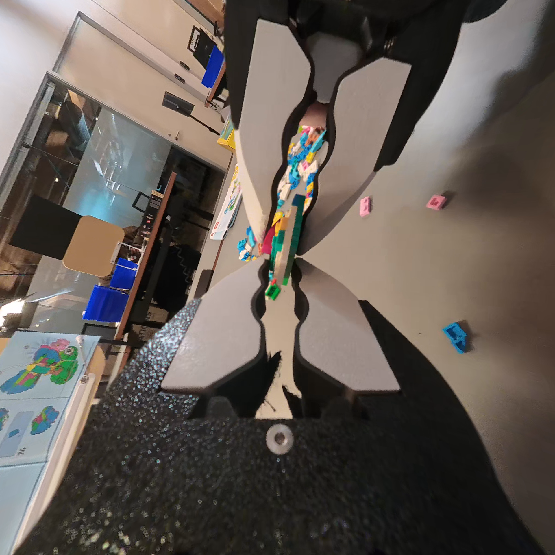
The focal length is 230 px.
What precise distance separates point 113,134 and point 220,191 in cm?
163.3

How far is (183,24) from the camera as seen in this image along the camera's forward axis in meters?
3.68

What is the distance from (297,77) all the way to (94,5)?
17.121 ft

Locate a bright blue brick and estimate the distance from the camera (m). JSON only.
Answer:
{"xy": [455, 336], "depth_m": 0.126}

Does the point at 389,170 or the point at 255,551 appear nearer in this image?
the point at 255,551

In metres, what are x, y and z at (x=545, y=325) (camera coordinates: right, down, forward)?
(0.117, 0.021, 0.102)

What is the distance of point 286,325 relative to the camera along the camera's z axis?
10.09 inches

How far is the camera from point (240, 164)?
0.380 ft

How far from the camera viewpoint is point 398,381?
0.215 ft

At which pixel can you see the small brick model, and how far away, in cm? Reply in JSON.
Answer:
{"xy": [284, 240], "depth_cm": 10.4}

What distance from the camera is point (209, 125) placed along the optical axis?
3.91m

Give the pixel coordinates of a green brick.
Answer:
(272, 290)

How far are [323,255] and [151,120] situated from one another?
449.4 cm

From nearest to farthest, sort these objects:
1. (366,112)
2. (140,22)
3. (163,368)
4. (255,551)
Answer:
1. (255,551)
2. (163,368)
3. (366,112)
4. (140,22)

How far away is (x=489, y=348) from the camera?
0.375 ft

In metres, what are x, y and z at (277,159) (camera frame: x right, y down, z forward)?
(0.000, -0.056, 0.110)

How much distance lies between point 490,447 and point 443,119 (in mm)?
205

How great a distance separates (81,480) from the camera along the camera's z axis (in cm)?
4.7

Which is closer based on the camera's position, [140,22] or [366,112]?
[366,112]

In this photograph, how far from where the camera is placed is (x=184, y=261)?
171.7 cm
